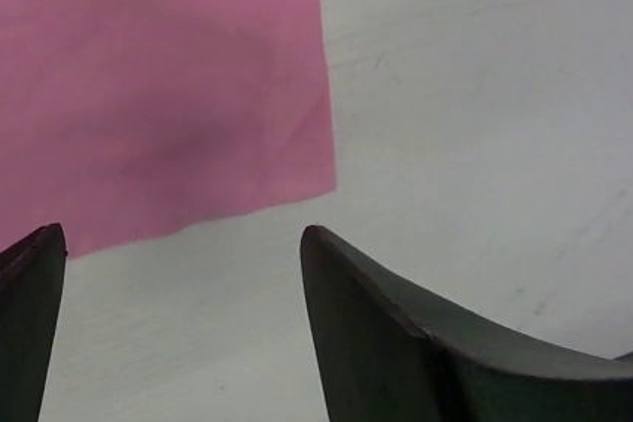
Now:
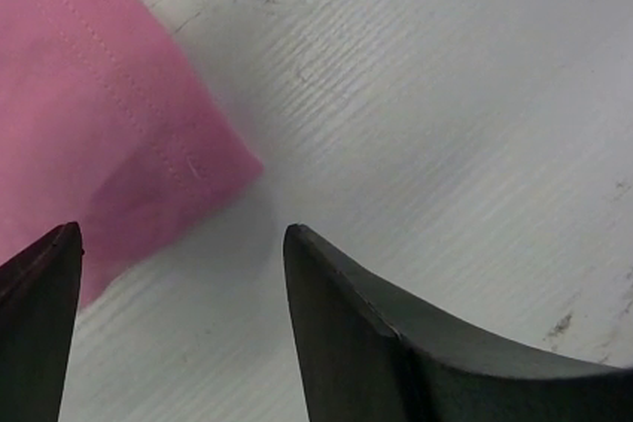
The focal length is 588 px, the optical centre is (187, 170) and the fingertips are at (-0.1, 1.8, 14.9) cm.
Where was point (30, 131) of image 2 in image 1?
[191, 89]
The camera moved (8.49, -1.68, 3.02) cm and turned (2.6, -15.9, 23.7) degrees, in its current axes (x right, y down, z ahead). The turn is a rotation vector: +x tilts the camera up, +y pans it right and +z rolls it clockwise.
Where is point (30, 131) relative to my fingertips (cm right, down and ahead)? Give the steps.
Same point in image 1: (191, 89)
Lens distortion: small
With the camera's turn undone = (191, 89) rotated by (-2.6, 15.9, -23.7) degrees = (324, 85)
Disparity in x = 324 - 30 = 294 px
Pixels from centre = 324 - 187 = 137 px
Depth = (focal length * move right - pixels from centre * move ahead) / disparity = (588 * 8.49 - 137 * 3.02) / 294 = (4992.12 - 413.74) / 294 = 4578.38 / 294 = 15.6 cm
Right of the camera = (x - centre x) * depth / focal length = (30 - 187) * 15.6 / 588 = -4.2 cm
Down from the camera = (y - centre y) * depth / focal length = (131 - 170) * 15.6 / 588 = -1.0 cm
From the fingertips = (right, down, depth) - fingertips = (-4.2, -1.0, 15.6) - (-0.1, 1.8, 14.9) = (-4.1, -2.8, 0.7) cm
Between the fingers? no
